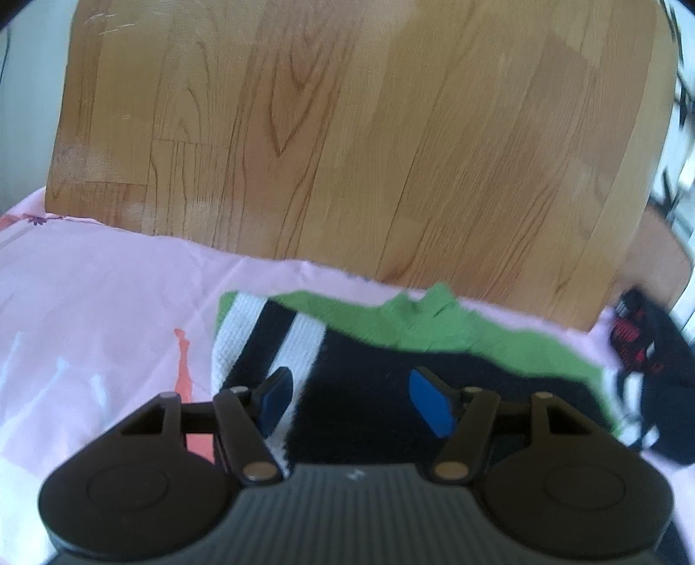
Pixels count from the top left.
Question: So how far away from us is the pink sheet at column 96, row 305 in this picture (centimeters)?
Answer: 17.3 cm.

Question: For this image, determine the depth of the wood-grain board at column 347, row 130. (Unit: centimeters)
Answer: 26.7 cm.

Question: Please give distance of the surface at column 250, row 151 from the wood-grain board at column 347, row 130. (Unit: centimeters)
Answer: 9.3 cm.

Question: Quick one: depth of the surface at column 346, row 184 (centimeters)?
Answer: 29.5 cm.

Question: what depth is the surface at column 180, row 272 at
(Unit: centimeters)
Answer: 24.1 cm.

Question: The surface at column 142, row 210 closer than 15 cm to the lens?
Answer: No.

